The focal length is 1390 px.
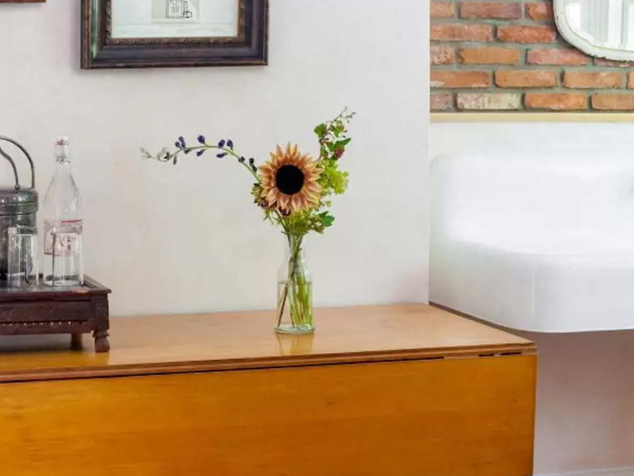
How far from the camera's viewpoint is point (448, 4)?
11.7 feet

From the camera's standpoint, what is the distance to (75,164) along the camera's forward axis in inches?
117

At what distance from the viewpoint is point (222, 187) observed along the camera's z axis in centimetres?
311

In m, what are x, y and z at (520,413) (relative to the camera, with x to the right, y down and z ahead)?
(0.40, 0.34, 2.74)

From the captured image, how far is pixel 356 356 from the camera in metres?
2.62

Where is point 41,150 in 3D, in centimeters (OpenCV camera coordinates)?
(-59, -19, 295)

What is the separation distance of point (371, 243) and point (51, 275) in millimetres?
854

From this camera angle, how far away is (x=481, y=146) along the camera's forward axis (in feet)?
11.9

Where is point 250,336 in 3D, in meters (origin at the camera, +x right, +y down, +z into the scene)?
(-0.13, 0.20, 2.78)

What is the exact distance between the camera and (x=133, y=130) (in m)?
3.02

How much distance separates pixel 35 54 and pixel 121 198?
1.17 ft

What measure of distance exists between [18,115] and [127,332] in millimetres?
529

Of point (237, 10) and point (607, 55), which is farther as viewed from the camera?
point (607, 55)

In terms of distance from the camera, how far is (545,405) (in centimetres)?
367

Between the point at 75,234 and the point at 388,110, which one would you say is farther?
the point at 388,110

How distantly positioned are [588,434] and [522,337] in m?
0.69

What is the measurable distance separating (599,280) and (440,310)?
38 cm

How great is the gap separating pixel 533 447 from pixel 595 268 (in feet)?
1.31

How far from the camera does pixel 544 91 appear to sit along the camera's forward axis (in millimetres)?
3667

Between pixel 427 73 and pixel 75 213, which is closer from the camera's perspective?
pixel 75 213

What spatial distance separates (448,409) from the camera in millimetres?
2682
